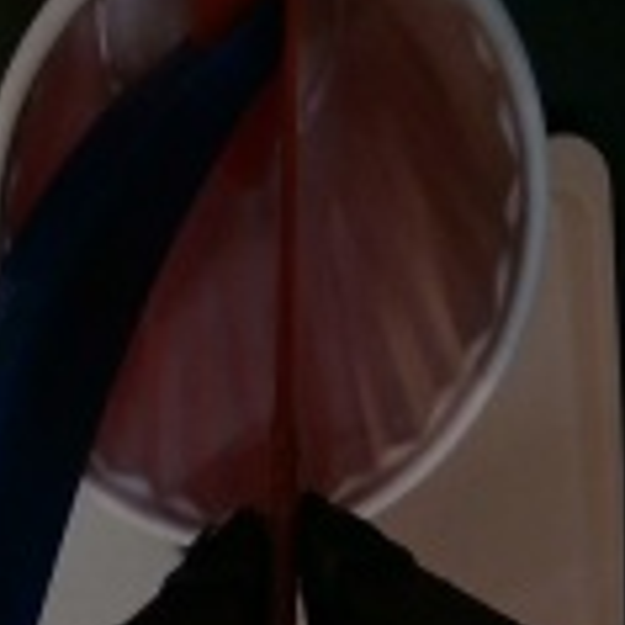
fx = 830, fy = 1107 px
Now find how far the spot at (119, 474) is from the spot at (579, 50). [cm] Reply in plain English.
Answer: Estimated: 17.7 cm.
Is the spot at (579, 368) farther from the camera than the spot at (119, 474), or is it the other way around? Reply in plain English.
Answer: The spot at (579, 368) is further.
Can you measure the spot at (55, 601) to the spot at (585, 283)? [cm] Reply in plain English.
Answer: approx 22.0 cm
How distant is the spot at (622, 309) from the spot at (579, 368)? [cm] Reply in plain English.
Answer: 2.1 cm or so.
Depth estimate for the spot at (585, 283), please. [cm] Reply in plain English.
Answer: It's 30.4 cm away.
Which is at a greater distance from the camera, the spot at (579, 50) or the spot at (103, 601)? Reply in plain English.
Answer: The spot at (103, 601) is farther.
